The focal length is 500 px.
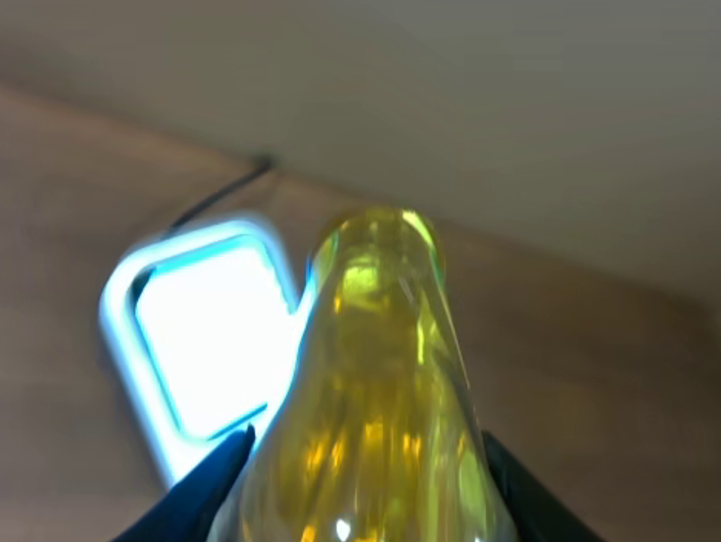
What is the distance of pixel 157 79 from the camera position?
0.304m

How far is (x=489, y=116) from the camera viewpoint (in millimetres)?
334

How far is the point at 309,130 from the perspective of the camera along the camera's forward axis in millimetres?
348

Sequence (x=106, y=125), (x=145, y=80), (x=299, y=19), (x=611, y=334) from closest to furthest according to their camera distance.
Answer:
1. (x=299, y=19)
2. (x=145, y=80)
3. (x=106, y=125)
4. (x=611, y=334)

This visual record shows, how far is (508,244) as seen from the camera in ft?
1.657

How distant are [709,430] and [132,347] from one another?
25.13 inches

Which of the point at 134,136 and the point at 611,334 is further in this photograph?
the point at 611,334

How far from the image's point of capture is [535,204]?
0.439 metres

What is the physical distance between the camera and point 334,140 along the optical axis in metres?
0.359

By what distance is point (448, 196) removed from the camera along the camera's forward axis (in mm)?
428

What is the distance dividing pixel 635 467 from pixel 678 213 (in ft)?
0.807

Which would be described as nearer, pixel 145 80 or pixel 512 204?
pixel 145 80

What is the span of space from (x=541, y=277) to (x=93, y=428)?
421 millimetres

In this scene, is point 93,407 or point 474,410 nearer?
point 93,407

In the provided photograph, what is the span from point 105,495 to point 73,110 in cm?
23.7

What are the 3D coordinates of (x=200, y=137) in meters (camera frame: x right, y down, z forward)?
(-0.115, -0.095, 0.357)

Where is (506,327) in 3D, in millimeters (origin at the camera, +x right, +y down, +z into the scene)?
(135, 52, 459)

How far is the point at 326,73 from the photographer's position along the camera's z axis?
0.300 meters

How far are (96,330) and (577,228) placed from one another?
0.419 metres

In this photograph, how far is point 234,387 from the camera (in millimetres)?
241

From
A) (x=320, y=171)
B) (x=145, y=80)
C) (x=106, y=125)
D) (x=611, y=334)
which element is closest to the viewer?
(x=145, y=80)

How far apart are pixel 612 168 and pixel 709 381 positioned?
1.297 ft

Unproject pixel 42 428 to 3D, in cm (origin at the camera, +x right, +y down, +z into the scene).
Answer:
(-16.1, 8.0, 25.1)
